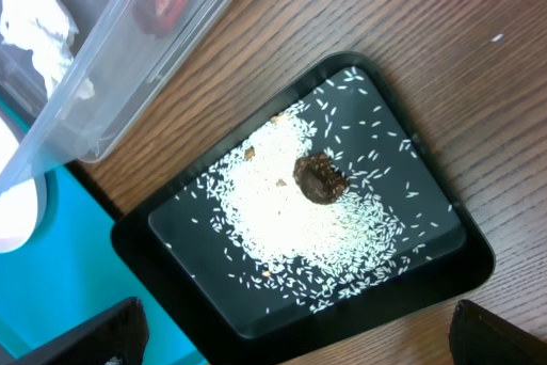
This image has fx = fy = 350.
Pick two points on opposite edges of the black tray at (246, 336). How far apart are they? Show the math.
True size ≈ 19.5 cm
Edges: (230, 135), (361, 331)
Size in the image = √((361 - 230)² + (331 - 135)²) = 236 px
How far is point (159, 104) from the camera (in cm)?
29.5
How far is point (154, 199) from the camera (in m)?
0.323
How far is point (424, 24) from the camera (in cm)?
22.7
